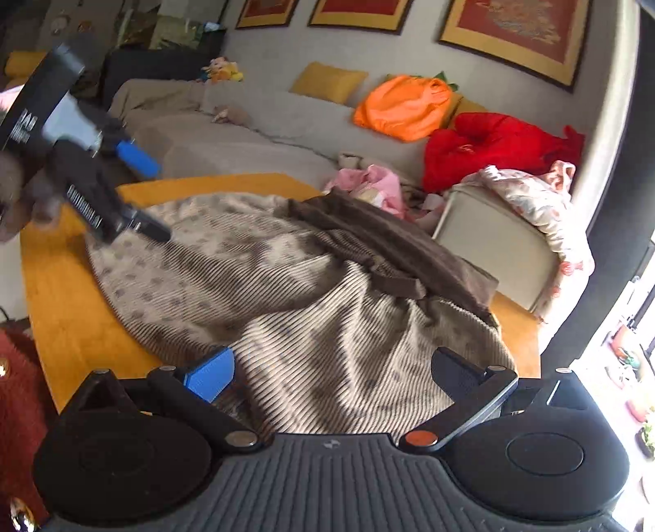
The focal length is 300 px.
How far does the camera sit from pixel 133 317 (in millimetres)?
192

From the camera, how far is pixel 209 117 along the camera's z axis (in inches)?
60.39

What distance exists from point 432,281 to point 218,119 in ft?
5.216

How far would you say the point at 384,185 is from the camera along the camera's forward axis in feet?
2.203

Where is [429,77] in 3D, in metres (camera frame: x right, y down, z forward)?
(0.482, -0.981, 1.213)

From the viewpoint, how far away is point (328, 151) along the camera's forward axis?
1.332m

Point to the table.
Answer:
(66, 295)

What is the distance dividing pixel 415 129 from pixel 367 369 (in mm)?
1153

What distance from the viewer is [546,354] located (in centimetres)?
90.7

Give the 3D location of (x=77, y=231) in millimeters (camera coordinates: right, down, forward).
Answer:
(-283, -52, 250)

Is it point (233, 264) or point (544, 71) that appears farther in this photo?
point (544, 71)

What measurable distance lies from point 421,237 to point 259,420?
0.315m

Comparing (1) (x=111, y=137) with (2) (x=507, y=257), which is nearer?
(1) (x=111, y=137)

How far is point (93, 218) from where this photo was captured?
15.5 centimetres

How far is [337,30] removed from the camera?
1.410 meters

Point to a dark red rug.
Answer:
(21, 393)

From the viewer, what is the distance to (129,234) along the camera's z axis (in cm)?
26.3

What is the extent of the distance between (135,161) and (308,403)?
0.279 meters

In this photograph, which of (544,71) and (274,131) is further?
(274,131)
